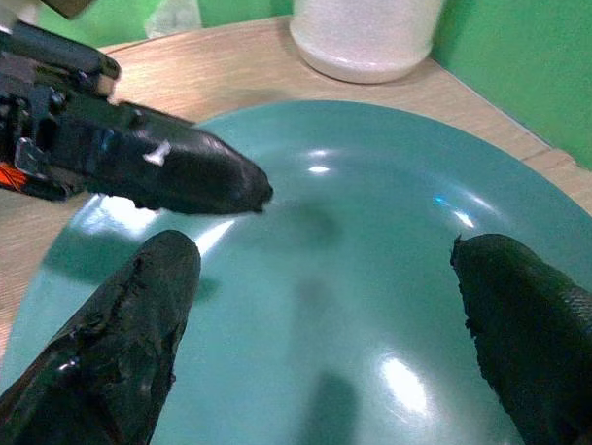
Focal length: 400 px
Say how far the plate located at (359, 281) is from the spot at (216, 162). about 3.3 inches
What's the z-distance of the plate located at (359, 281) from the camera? about 6.6 inches
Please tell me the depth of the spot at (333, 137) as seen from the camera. about 7.8 inches
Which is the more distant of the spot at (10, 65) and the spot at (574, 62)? the spot at (574, 62)
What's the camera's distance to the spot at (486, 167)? about 7.2 inches
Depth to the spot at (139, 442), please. about 2.7 inches
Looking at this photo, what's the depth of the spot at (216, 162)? about 4.5 inches
